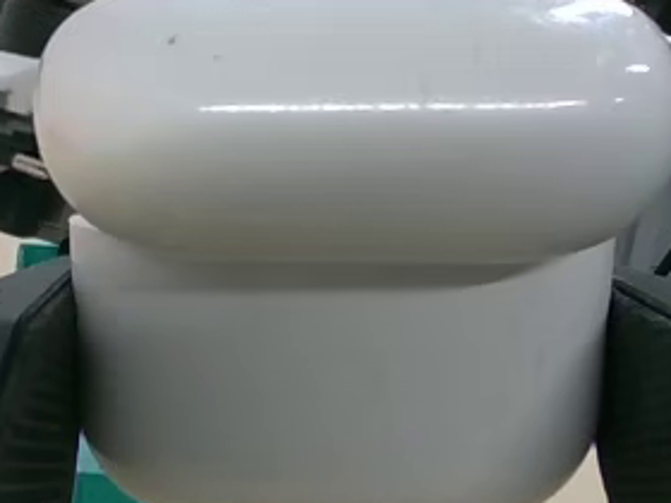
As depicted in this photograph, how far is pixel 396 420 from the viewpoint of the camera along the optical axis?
8.7 centimetres

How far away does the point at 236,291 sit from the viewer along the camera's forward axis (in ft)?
0.28

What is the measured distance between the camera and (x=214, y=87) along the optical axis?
76 mm

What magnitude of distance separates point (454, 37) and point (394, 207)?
0.02 m

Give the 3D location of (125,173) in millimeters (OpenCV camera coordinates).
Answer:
(-17, -6, 76)

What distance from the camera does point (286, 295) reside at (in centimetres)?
8.4

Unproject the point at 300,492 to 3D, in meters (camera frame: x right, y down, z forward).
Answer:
(-0.003, 0.023, 0.089)

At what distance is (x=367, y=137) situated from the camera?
0.246 feet

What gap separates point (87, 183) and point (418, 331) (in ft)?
0.10

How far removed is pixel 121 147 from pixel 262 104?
12 millimetres

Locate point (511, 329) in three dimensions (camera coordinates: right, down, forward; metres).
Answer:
(0.016, 0.007, 0.085)

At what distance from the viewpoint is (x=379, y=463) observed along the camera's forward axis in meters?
0.09

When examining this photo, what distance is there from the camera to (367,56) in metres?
0.08

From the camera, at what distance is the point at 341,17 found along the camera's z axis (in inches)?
3.16

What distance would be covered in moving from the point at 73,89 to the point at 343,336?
0.106 feet

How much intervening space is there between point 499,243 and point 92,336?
39 millimetres

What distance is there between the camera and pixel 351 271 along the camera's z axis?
0.274 feet

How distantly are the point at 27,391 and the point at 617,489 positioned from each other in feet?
0.18
